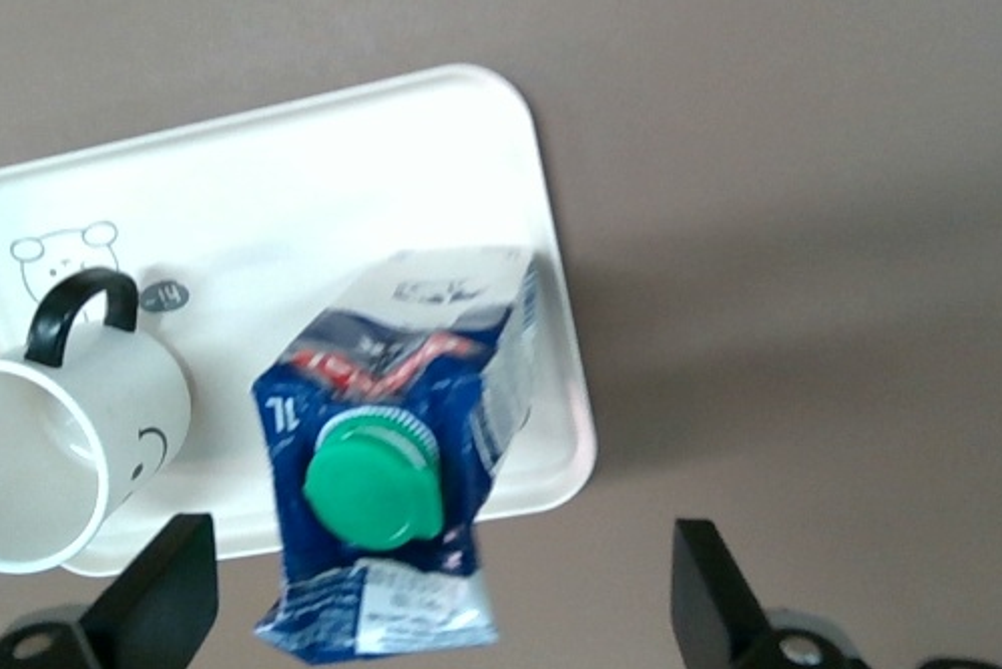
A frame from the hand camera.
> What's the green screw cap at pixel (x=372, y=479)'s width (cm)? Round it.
3 cm
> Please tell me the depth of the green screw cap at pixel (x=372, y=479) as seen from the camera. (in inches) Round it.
8 in
